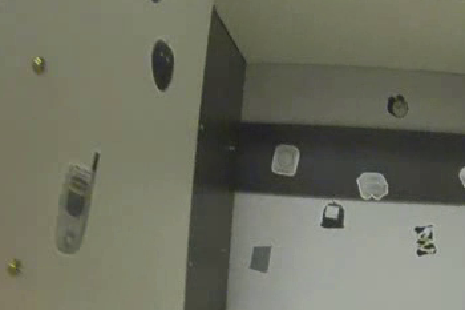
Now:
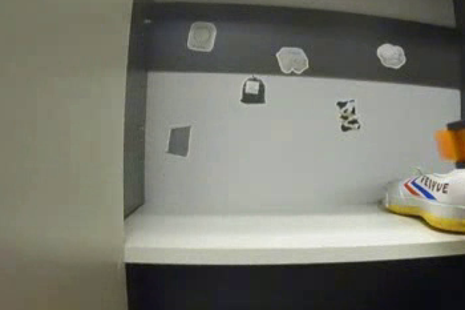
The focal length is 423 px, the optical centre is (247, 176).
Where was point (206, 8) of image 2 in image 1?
[290, 130]
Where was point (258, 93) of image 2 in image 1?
[337, 218]
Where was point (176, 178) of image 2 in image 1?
[254, 294]
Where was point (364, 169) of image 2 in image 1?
[438, 296]
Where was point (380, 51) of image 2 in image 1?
[463, 172]
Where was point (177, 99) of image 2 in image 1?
[260, 219]
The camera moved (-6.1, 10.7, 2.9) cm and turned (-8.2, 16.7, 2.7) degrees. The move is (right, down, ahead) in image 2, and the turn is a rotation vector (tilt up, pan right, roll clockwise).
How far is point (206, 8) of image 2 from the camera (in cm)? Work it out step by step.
Same point in image 1: (290, 130)
Lens distortion: too large to triangulate
Depth ~ 54.7 cm
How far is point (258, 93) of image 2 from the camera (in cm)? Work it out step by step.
Same point in image 1: (337, 218)
Lens distortion: too large to triangulate
Depth ~ 57.2 cm
